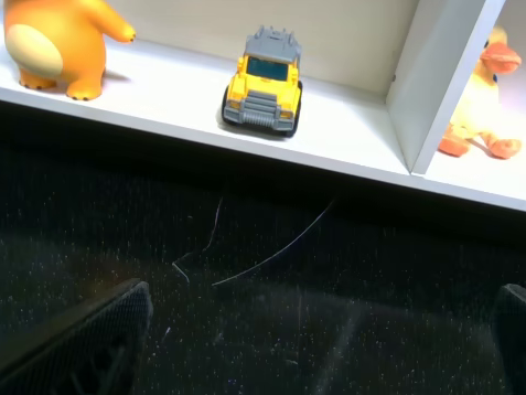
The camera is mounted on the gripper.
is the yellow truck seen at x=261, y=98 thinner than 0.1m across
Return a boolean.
true
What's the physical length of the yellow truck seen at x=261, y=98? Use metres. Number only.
0.080
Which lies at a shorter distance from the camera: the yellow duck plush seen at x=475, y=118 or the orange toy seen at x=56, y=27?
orange toy
